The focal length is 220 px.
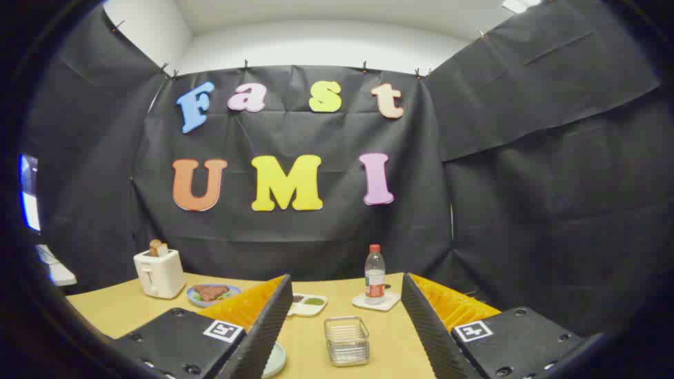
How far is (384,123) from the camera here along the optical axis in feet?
3.976

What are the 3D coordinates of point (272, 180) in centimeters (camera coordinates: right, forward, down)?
(-32.5, 108.3, -4.9)

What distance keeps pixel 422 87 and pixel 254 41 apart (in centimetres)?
138.5

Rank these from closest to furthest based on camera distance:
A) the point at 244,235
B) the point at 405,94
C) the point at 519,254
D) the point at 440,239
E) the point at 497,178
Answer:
the point at 519,254, the point at 497,178, the point at 244,235, the point at 440,239, the point at 405,94

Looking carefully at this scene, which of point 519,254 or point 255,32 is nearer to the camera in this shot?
point 519,254

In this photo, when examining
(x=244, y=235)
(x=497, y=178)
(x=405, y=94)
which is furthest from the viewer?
(x=405, y=94)

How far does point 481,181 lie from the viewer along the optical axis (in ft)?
2.993

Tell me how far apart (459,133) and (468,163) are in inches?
7.78

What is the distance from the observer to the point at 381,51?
1376 mm

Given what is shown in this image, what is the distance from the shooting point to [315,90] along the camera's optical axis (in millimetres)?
1179

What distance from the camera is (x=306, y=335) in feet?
1.408

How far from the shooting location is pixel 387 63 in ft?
4.327

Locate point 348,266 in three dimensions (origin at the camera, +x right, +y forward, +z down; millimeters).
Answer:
(54, 1079, 455)

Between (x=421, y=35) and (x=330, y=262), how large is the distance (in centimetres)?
229.1

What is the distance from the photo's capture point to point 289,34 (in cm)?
134.4

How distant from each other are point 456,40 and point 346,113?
176.4cm

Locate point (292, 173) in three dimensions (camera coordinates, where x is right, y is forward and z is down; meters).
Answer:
(-0.223, 1.105, -0.090)

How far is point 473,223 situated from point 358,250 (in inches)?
24.25

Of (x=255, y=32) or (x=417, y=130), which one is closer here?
(x=417, y=130)

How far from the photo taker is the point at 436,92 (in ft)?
3.797

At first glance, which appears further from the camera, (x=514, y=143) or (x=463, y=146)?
(x=463, y=146)

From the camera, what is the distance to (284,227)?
3.437 ft

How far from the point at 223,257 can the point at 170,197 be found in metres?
0.463
